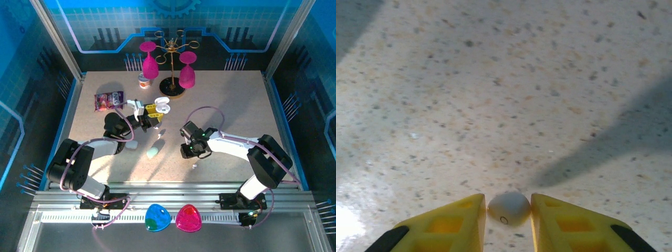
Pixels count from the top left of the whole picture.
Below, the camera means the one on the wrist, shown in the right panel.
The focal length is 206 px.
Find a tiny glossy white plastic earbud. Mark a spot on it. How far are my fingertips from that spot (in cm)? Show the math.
Where the fingertips would meet: at (507, 204), depth ~ 9.3 cm
Tiny glossy white plastic earbud: at (509, 206), depth ~ 9.2 cm
Ahead = object depth - fingertip depth = 9.2 - 9.3 = -0.1 cm
Right of the fingertips ~ 0.1 cm
Down from the fingertips ~ 0.1 cm
Distance = sqrt(ahead**2 + right**2 + down**2) = sqrt((-0.1)**2 + 0.1**2 + 0.1**2) = 0.2 cm
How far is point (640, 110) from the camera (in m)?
0.093
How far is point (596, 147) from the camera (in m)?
0.100
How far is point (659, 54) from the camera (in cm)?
8.7
